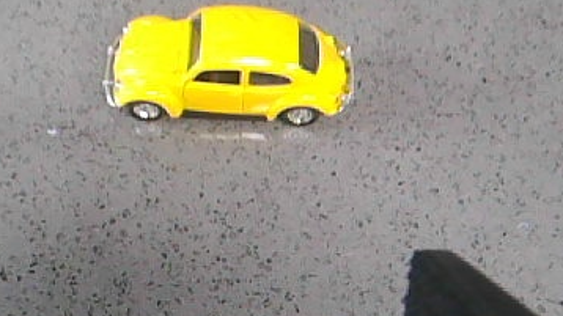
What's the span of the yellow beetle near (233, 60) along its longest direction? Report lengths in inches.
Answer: 4.4 inches.
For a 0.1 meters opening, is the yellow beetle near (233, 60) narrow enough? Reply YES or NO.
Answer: YES.
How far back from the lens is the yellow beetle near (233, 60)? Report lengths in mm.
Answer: 326 millimeters.
